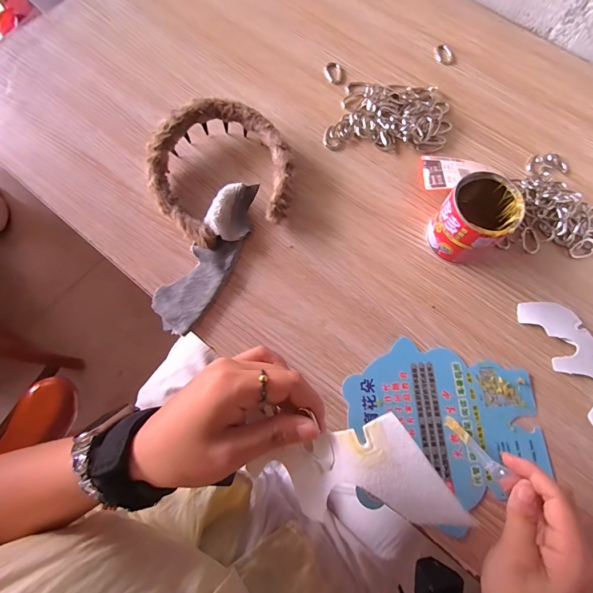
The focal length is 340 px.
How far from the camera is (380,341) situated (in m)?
0.331

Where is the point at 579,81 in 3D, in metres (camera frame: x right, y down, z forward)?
(0.373, -0.284, 0.437)

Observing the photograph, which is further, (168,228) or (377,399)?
(168,228)

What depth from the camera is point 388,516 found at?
43.1 cm

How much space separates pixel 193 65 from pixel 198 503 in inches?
20.16

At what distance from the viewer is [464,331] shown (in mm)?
336

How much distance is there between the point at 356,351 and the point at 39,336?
1.282 metres

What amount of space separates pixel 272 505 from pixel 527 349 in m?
0.324

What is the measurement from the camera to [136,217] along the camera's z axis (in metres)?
0.375

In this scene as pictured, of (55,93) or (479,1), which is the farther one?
(479,1)

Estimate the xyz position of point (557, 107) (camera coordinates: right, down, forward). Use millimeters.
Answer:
(333, -241, 425)

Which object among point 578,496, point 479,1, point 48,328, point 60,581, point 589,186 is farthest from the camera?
point 48,328

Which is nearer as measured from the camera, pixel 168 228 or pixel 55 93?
pixel 168 228

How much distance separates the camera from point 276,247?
0.361 metres

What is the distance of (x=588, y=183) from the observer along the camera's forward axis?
0.388 metres

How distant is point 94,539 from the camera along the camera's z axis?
0.787 feet

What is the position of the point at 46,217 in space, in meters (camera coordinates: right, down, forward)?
(-0.937, -0.297, 1.298)

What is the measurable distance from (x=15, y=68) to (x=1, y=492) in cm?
50.8

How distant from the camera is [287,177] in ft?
1.175

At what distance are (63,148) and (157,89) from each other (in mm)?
136

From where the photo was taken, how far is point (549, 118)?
420mm

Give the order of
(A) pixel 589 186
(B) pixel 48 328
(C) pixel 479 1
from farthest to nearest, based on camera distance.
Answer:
(B) pixel 48 328
(C) pixel 479 1
(A) pixel 589 186

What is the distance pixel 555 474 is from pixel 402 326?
180mm
